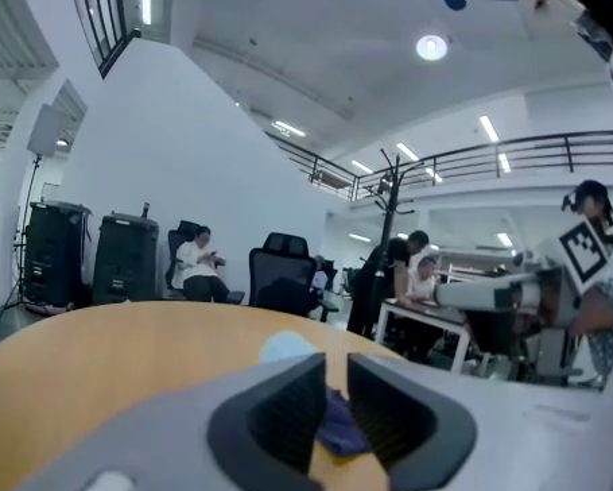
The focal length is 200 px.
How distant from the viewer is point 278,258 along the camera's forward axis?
1331 mm

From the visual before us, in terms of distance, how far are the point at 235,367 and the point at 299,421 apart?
32.7cm

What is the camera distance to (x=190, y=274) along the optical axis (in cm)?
179.2

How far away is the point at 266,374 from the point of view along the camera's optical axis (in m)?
0.078

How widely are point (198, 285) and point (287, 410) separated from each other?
191.8cm

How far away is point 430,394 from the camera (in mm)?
56

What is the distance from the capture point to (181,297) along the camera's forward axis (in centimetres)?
180.9

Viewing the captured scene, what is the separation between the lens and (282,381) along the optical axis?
0.240ft

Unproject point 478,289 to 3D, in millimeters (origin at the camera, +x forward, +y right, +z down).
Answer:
(145, 156, 38)

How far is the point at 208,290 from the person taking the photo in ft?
5.657

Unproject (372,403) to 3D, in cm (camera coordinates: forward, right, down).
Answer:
(7.6, 3.0, 7.4)

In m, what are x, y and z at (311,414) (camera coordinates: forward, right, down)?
(0.081, 0.001, 0.082)

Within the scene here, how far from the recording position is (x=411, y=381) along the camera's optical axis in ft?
0.217

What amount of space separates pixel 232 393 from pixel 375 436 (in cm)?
7.4

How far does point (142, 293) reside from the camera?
1519 millimetres
